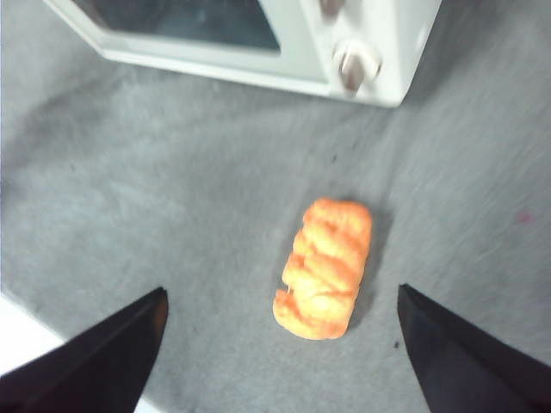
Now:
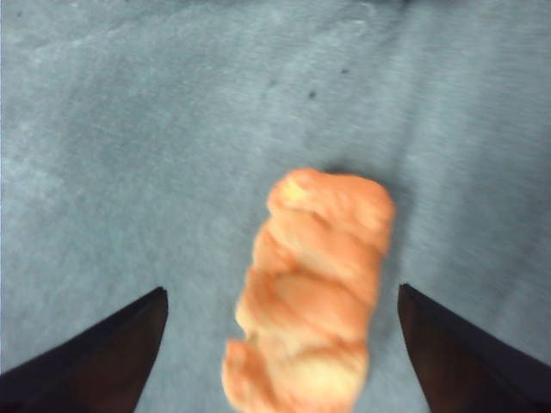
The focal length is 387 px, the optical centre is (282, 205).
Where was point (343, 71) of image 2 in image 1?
[353, 145]
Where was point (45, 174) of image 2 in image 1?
[175, 204]
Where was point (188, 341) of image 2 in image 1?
[253, 301]
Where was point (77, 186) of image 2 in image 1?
[193, 210]
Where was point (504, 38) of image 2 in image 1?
[453, 125]
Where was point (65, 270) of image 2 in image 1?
[183, 259]
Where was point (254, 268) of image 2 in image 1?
[293, 253]
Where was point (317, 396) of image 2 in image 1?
[322, 316]
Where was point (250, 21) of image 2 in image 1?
[300, 115]
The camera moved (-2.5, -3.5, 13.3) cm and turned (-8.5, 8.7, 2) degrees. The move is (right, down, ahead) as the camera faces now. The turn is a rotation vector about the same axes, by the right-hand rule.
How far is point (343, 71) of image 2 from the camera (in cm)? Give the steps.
Match in image 1: (353, 145)
Lens distortion: small
With the camera's turn undone = (353, 145) rotated by (8.5, -8.7, -2) degrees = (292, 84)
Shift in x = 292 - 343 = -51 px
Pixels from centre = 292 - 282 = 10 px
Depth = (focal length * move right - pixels from centre * move ahead) / shift = (387 * (-2.5) - 10 * 13.3) / (-51) = (-967.5 - 133) / (-51) = -1100.5 / (-51) = 21.6 cm
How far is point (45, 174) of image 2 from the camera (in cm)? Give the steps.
Match in image 1: (175, 204)
Lens distortion: small
With the camera's turn undone = (175, 204) rotated by (8.5, -8.7, -2) degrees = (106, 149)
Shift in x = 106 - 45 = 61 px
Pixels from centre = 106 - 282 = -176 px
Depth = (focal length * move right - pixels from centre * move ahead) / shift = (387 * (-2.5) - (-176) * 13.3) / 61 = (-967.5 - (-2340.8)) / 61 = 1373.3 / 61 = 22.5 cm
